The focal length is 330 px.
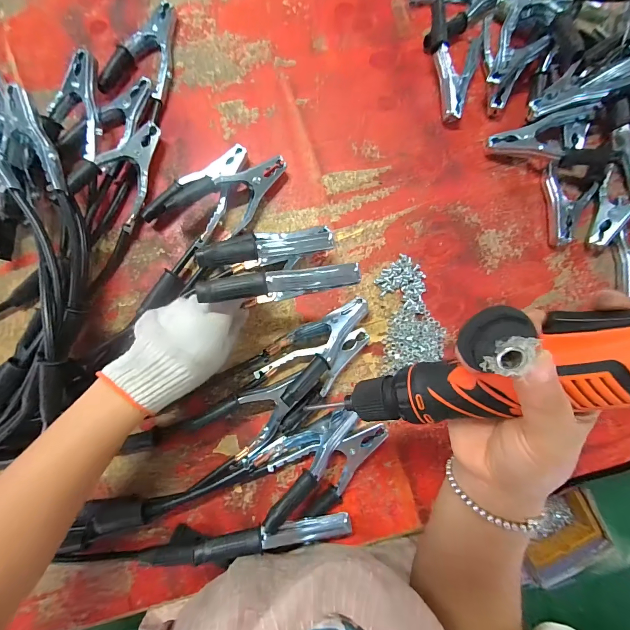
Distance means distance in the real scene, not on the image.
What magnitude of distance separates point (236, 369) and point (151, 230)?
0.21 meters

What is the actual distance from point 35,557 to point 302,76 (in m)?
0.57

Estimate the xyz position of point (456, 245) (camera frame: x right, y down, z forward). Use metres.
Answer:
(0.180, -0.088, 0.419)

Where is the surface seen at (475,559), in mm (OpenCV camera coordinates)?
(108, 164, 221)

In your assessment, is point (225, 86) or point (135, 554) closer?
point (135, 554)

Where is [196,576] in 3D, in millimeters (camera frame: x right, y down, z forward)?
(-131, 290, 364)

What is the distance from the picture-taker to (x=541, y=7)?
41.6 centimetres

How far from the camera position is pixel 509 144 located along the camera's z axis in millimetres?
423

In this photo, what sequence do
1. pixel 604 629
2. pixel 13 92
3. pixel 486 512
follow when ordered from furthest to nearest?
1. pixel 604 629
2. pixel 13 92
3. pixel 486 512

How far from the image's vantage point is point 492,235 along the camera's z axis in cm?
42.5

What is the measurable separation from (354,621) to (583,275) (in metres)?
0.46

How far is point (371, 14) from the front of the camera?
467 mm

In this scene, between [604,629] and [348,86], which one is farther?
[604,629]

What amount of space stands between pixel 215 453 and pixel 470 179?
471mm

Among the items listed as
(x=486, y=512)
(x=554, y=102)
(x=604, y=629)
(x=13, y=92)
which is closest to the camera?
(x=486, y=512)

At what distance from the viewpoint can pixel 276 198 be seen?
0.42 metres

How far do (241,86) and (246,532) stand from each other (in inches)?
20.95

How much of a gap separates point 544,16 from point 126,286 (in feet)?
2.06

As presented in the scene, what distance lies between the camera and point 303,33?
17.96 inches

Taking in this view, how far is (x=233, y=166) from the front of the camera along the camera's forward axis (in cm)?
40.7

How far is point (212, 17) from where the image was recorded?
458 mm

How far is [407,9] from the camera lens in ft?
1.54

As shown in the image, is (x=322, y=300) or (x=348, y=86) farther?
(x=348, y=86)
